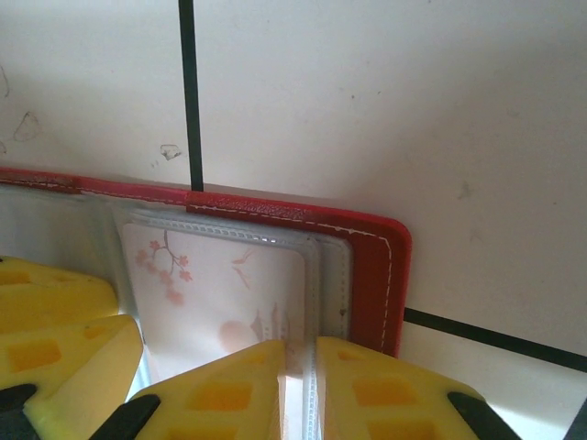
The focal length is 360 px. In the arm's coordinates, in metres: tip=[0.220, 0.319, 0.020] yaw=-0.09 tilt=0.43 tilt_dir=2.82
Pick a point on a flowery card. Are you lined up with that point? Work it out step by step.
Flowery card: pixel (220, 284)
Where the gripper would land: (301, 357)
Error right in the picture ≈ -0.022 m
Error up in the picture ≈ 0.018 m
Picture right, in the arm's axes = (cos(yaw), sin(yaw)) = (cos(-0.09), sin(-0.09)) = (0.996, -0.090)
Picture up, in the arm's axes = (-sin(yaw), cos(yaw)) = (0.090, 0.996)
Move = error right × picture right + error up × picture up = -0.022 × (0.996, -0.090) + 0.018 × (0.090, 0.996) = (-0.020, 0.020) m
New position = tip + move = (0.220, 0.319) + (-0.020, 0.020) = (0.200, 0.339) m
Length of the move = √((-0.020)² + 0.020²) = 0.028 m
Lined up (within 0.02 m)? 0.028 ≥ 0.02, so no
